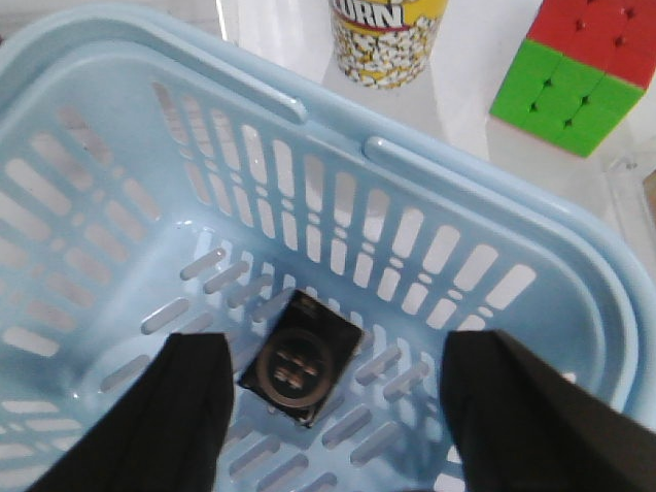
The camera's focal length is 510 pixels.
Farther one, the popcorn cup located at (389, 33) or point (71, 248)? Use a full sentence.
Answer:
Seen from the camera, of the popcorn cup located at (389, 33) and point (71, 248) the further one is the popcorn cup located at (389, 33).
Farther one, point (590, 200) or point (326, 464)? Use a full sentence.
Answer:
Seen from the camera, of point (590, 200) and point (326, 464) the further one is point (590, 200).
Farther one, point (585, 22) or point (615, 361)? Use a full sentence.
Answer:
Seen from the camera, of point (585, 22) and point (615, 361) the further one is point (585, 22).
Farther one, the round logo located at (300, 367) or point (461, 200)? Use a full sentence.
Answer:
Seen from the camera, of the round logo located at (300, 367) and point (461, 200) the further one is the round logo located at (300, 367).
